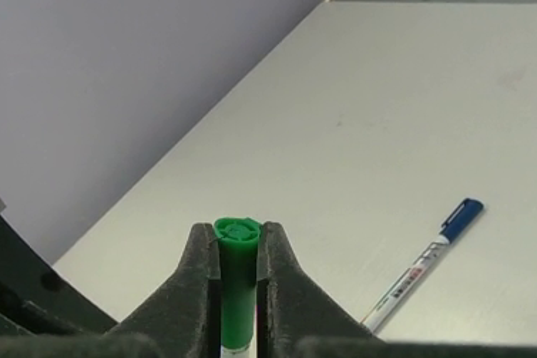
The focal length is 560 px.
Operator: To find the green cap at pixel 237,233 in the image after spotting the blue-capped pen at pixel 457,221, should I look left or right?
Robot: left
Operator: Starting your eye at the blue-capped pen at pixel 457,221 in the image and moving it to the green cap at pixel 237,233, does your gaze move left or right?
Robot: left
